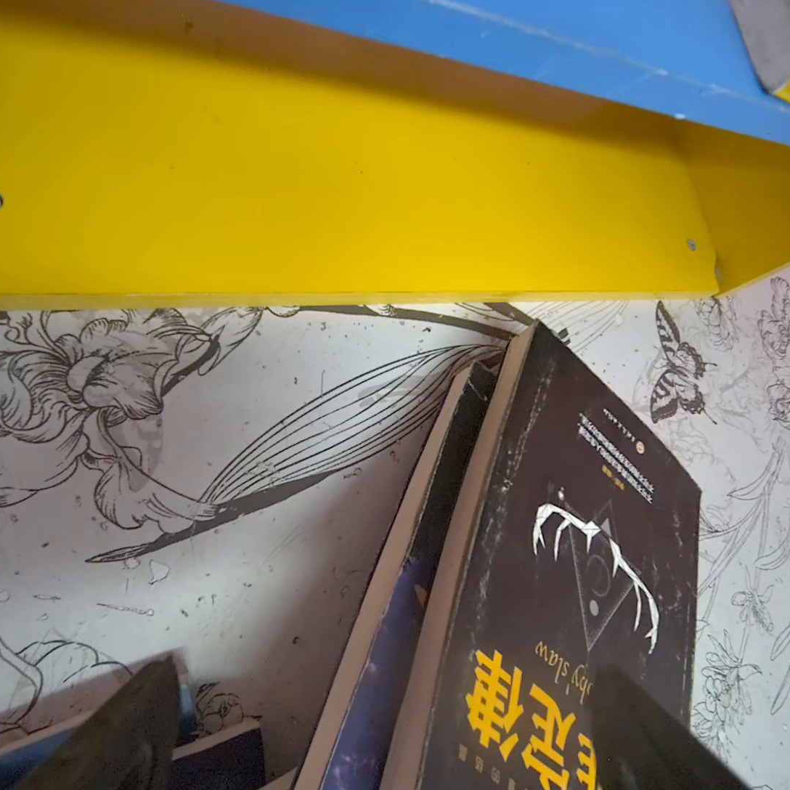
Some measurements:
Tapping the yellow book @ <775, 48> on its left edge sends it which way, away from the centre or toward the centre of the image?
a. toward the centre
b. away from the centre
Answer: b
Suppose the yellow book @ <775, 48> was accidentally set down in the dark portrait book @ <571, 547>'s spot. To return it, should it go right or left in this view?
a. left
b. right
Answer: b
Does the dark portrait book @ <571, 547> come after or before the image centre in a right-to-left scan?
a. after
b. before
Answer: b
